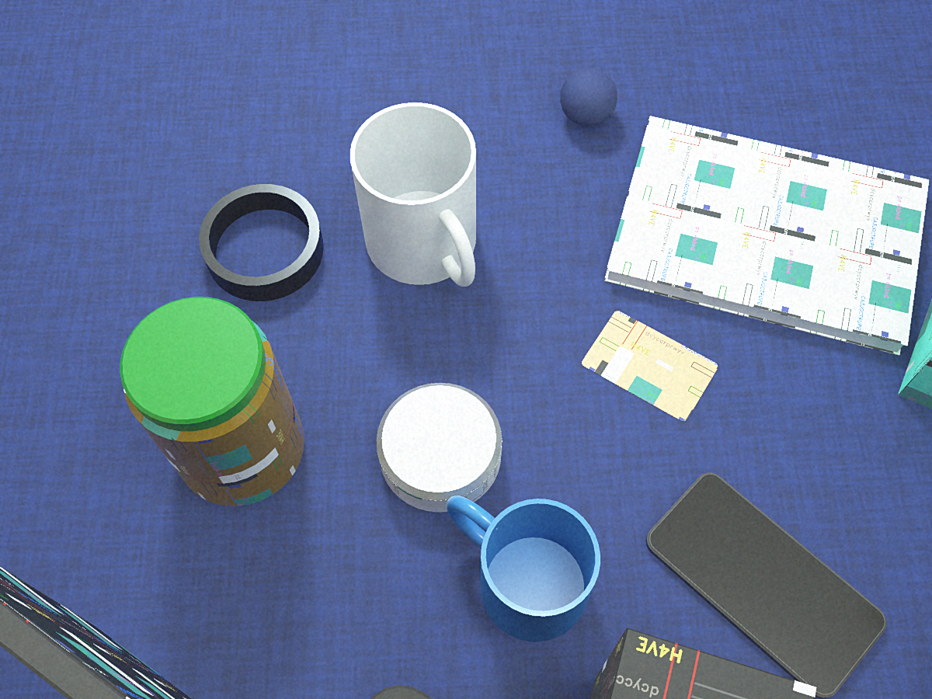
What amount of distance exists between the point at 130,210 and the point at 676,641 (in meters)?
0.525

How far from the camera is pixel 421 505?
69.9 centimetres

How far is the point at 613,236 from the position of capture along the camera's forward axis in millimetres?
810

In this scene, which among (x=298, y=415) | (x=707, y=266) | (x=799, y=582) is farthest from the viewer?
(x=707, y=266)

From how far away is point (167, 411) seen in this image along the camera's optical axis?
58.9 centimetres

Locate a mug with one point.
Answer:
(412, 171)

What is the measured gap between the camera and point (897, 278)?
0.771 metres

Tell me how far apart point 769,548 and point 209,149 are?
0.533 metres

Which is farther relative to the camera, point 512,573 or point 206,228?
point 206,228

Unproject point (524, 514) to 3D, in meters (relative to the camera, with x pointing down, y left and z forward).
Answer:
(0.103, -0.037, 0.650)

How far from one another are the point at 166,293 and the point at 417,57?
298 millimetres

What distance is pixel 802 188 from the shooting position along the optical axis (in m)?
0.808

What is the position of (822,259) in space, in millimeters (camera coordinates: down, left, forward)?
(-67, -267, 779)

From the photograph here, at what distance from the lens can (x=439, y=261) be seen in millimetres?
768

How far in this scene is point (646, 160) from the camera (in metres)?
0.822

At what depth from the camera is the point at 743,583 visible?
26.76 inches

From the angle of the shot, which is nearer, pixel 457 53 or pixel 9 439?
pixel 9 439

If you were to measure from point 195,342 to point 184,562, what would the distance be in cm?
17.6

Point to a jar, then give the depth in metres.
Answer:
(213, 400), 0.591 metres
